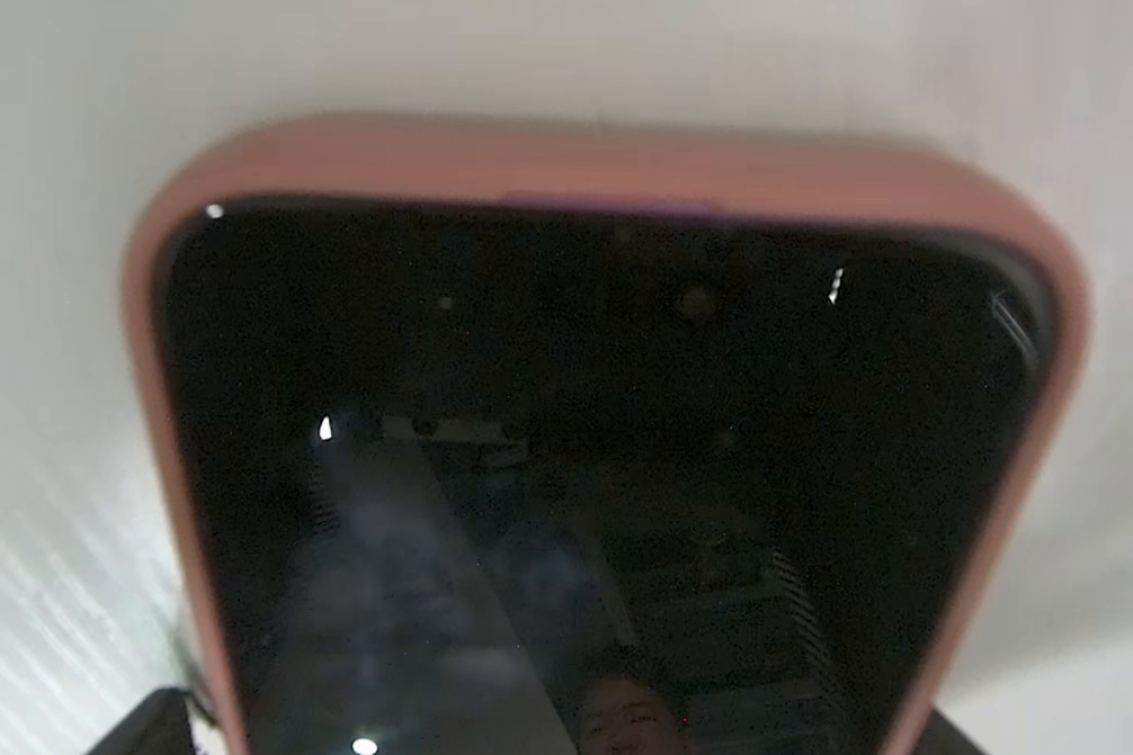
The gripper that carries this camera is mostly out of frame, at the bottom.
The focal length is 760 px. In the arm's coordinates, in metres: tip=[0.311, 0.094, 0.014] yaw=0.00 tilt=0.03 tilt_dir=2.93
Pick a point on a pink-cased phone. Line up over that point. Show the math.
Pink-cased phone: pixel (594, 479)
Where the gripper would land: (525, 709)
Gap right in the picture ≈ 0.006 m
Gap up in the picture ≈ 0.044 m
Picture right, in the arm's axes = (cos(yaw), sin(yaw)) = (cos(0.00), sin(0.00)) = (1.000, 0.000)
Picture up, in the arm's axes = (-sin(yaw), cos(yaw)) = (0.000, 1.000)
Move = gap right × picture right + gap up × picture up = 0.006 × (1.000, 0.000) + 0.044 × (0.000, 1.000) = (0.006, 0.044) m
Target = tip + move = (0.311, 0.094) + (0.006, 0.044) = (0.317, 0.138) m
Length of the move = √(0.006² + 0.044²) = 0.044 m
Lined up before moving (within 0.02 m)? 0.044 ≥ 0.02, so no
